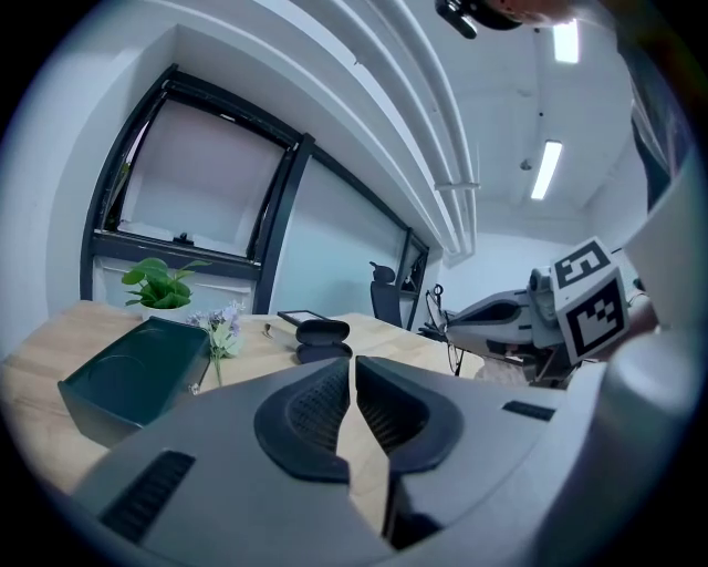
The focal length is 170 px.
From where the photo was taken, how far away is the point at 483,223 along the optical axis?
10.047 ft

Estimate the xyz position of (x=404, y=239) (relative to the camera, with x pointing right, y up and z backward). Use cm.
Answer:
(71.1, 54.2, -222.1)

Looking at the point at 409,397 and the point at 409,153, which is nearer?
the point at 409,397

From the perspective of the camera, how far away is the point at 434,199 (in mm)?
1708

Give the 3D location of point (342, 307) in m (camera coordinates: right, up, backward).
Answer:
(-0.101, -0.270, -1.551)

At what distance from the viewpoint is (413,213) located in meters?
1.716

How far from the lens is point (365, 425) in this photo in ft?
0.778

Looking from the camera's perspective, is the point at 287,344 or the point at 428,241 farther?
the point at 428,241

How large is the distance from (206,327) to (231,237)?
2.502 feet

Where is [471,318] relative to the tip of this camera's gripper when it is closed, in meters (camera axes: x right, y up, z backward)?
(0.138, 0.004, -0.067)

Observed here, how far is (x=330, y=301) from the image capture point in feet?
4.671

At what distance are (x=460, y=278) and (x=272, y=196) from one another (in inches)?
146.38

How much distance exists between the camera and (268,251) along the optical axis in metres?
0.834

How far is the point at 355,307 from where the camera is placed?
5.594 ft

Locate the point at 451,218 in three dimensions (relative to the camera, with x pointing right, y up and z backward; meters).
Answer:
(1.331, 0.810, -1.980)

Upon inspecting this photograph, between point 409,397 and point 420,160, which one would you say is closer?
point 409,397

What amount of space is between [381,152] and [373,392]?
1.378 metres

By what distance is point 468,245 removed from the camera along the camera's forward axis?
111.14 inches

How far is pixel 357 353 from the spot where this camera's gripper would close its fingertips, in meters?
0.454

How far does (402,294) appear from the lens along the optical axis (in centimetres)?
254.5

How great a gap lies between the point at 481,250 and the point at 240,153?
4141 millimetres

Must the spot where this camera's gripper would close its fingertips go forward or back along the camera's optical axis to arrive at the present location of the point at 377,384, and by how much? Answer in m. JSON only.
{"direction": "back", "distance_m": 0.028}

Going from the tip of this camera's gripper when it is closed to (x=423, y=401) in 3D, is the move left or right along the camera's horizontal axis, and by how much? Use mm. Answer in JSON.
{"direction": "right", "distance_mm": 21}

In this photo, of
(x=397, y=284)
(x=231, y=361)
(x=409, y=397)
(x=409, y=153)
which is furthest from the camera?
(x=397, y=284)

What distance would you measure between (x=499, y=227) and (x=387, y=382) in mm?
4365

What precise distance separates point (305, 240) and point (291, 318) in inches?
28.11

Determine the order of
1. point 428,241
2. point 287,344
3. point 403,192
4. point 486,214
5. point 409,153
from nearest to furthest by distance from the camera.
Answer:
1. point 287,344
2. point 409,153
3. point 403,192
4. point 428,241
5. point 486,214
